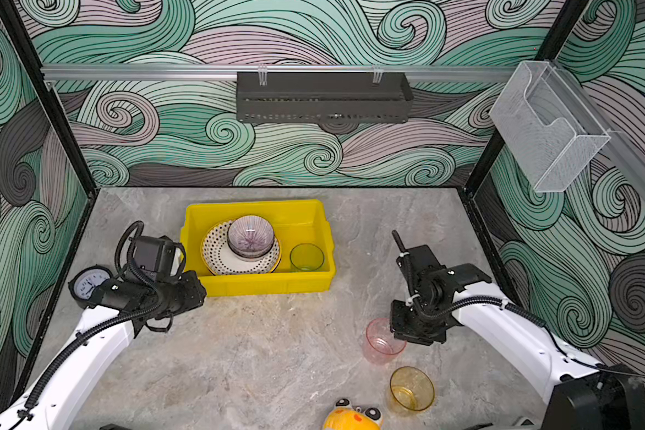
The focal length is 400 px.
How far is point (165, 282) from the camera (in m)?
0.687
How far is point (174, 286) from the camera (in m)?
0.698
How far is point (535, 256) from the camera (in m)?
0.996
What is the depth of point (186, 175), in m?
1.226
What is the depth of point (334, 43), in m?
0.932
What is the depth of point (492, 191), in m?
1.171
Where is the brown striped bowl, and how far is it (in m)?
(249, 236), 1.025 m
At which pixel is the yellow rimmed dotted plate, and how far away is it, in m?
(217, 256), 1.027 m
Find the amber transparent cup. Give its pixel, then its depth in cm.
(411, 393), 83.5 cm
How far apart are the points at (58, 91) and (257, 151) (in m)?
0.545
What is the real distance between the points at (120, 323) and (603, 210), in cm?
92.1
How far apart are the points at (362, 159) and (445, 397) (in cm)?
66.7
